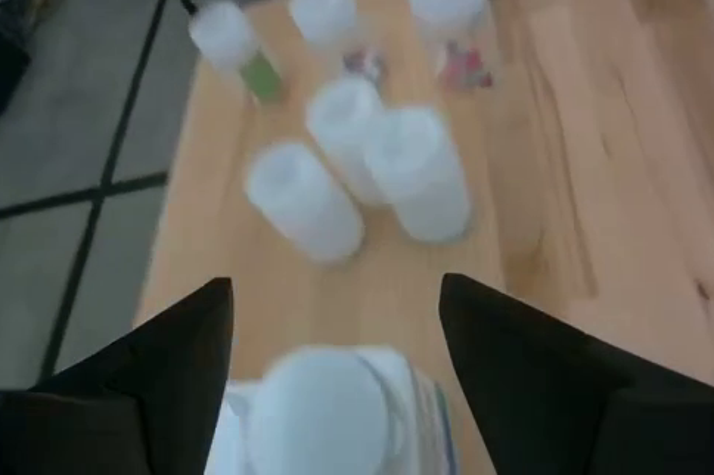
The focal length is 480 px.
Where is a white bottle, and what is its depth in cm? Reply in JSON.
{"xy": [412, 158], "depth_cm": 17.3}
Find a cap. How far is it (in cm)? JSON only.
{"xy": [222, 30], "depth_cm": 26.9}
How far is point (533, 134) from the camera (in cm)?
37.1
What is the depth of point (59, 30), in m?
3.112
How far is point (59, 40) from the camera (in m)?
3.039
